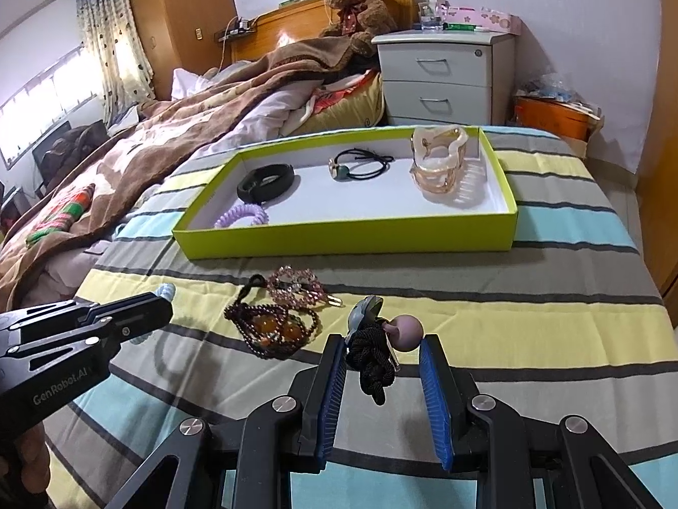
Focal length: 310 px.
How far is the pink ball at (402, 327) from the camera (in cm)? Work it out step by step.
Physical span ≈ 1.5 cm
Edge pixels: (397, 316), (413, 349)
Apparent span = √((413 − 397)² + (349 − 316)²) = 37 px
Depth = focal length × physical span / apparent span = 310 × 1.5 / 37 = 12.6 cm
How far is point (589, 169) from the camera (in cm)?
112.2
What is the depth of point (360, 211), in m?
0.256
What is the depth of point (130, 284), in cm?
23.9
